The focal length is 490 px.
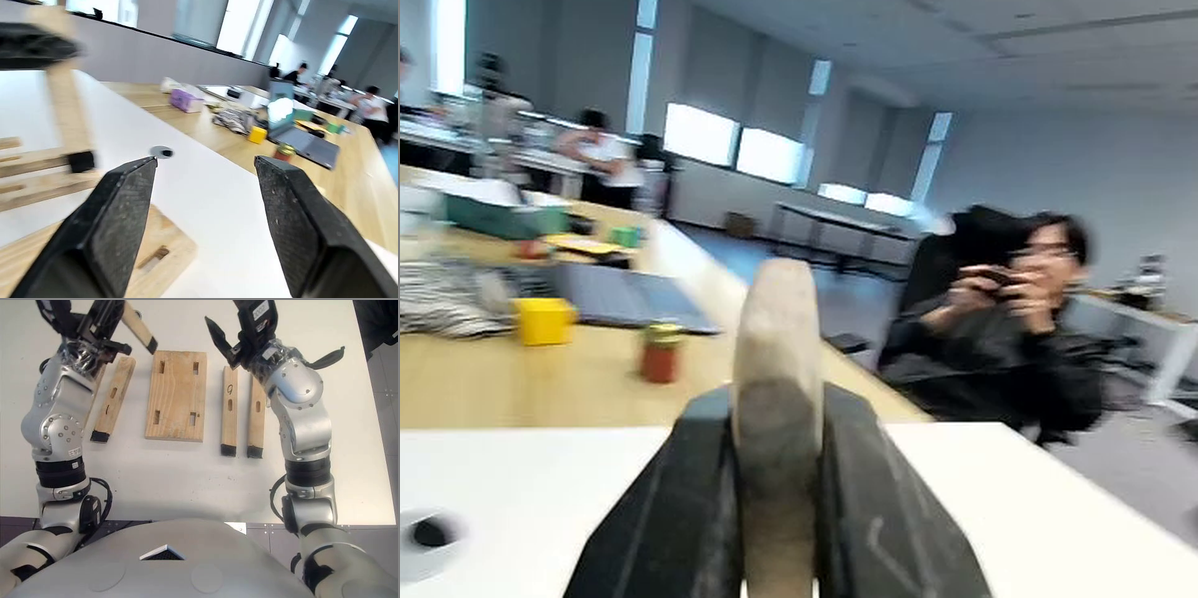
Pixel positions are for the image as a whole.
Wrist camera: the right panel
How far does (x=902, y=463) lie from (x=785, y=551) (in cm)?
2.4

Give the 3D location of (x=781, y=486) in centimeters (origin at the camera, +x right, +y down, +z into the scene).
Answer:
(-0.3, 2.8, 7.0)

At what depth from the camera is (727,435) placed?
0.234ft

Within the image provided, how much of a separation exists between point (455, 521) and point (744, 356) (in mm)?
338

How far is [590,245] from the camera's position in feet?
3.501

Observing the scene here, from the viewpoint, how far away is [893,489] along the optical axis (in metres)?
0.062

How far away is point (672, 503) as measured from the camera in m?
0.059

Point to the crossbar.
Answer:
(777, 410)

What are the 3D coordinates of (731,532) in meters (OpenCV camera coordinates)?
(-0.009, 0.031, 0.061)

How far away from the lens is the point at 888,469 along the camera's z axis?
6.5 cm

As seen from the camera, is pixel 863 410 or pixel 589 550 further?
pixel 863 410

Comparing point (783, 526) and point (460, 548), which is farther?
point (460, 548)

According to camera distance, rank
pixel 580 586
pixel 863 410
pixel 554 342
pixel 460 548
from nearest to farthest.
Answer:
pixel 580 586 → pixel 863 410 → pixel 460 548 → pixel 554 342

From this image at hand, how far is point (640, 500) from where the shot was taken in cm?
6.0

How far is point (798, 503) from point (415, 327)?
63.9 cm

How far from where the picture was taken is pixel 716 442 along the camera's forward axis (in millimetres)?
70

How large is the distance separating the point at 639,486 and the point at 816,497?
0.082 feet

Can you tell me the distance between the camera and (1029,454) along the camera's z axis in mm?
637
